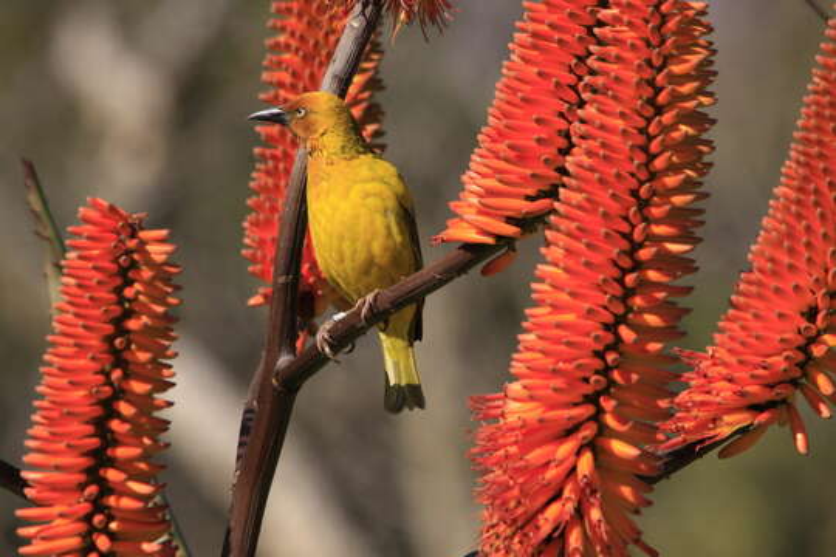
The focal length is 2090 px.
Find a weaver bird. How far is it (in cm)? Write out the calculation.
Pixel: (358, 228)
Opposite edges: (315, 95), (420, 407)
Span in the image = sqrt((420 - 315)**2 + (407 - 95)**2) = 329 px
True span ~ 15.5 cm
Distance from the camera = focal length * true span / span in the image = 2090 * 15.5 / 329 = 98.5 cm
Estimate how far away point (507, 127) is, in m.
0.53
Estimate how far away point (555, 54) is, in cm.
52.9
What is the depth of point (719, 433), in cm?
54.2
